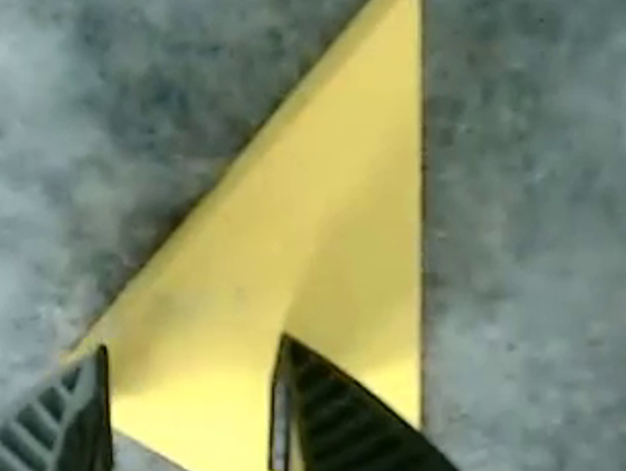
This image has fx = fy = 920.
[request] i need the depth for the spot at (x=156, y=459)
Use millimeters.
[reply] 139 mm
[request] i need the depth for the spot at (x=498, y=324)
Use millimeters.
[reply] 143 mm
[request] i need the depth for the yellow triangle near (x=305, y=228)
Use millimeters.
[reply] 129 mm
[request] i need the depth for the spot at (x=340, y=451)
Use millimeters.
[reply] 105 mm
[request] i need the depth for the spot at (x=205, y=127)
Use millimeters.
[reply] 124 mm
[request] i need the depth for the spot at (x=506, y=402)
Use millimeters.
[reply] 150 mm
